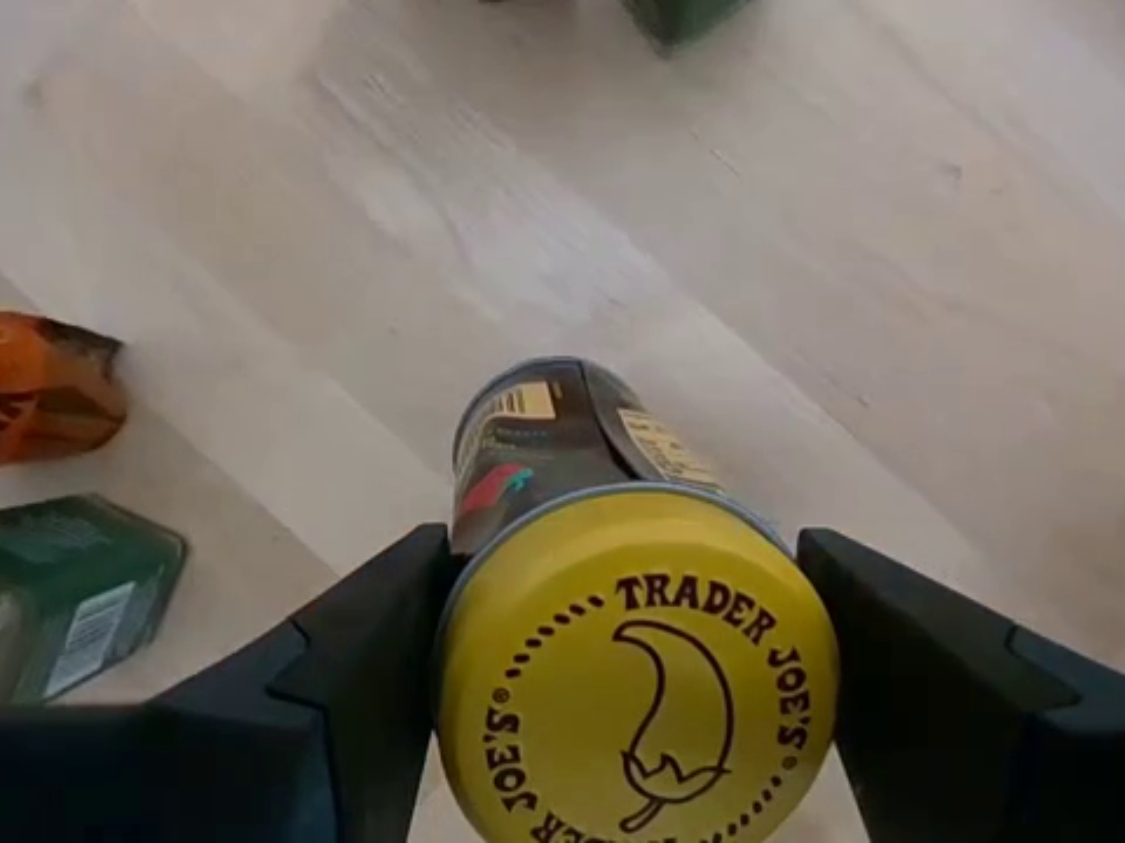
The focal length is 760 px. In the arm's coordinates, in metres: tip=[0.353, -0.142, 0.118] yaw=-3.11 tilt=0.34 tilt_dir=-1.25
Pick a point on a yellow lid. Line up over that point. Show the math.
Yellow lid: at (636, 682)
Where the gripper would land: (629, 551)
Error right in the picture ≈ 0.001 m
Error up in the picture ≈ -0.007 m
Picture right, in the arm's axes = (cos(yaw), sin(yaw)) = (cos(-3.11), sin(-3.11)) = (-1.000, -0.032)
Picture up, in the arm's axes = (-sin(yaw), cos(yaw)) = (0.032, -1.000)
Move = error right * picture right + error up * picture up = 0.001 * (-1.000, -0.032) + (-0.007) * (0.032, -1.000) = (-0.001, 0.007) m
New position = tip + move = (0.353, -0.142) + (-0.001, 0.007) = (0.352, -0.135) m
Distance to move = sqrt((-0.001)^2 + 0.007^2) = 0.007 m
Lined up before moving (within 0.02 m)? 0.007 < 0.02, so yes
